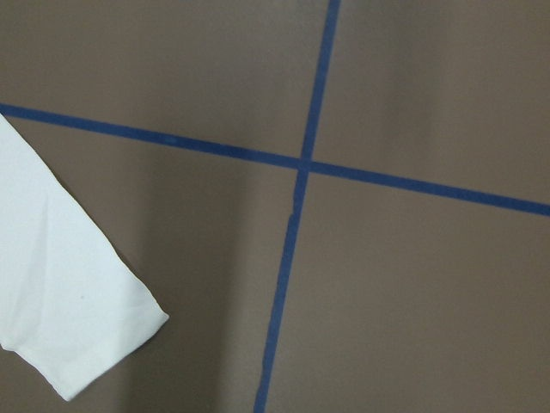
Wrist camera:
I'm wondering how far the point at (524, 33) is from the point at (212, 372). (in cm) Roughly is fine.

My estimate is 40 cm.

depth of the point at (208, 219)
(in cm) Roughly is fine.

About 35 cm.

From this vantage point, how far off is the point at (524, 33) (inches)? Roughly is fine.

Its depth is about 13 in.

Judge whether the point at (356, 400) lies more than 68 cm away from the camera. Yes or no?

No.

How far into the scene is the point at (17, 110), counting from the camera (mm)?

Somewhere near 355 mm.

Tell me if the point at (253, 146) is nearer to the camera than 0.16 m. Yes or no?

No.

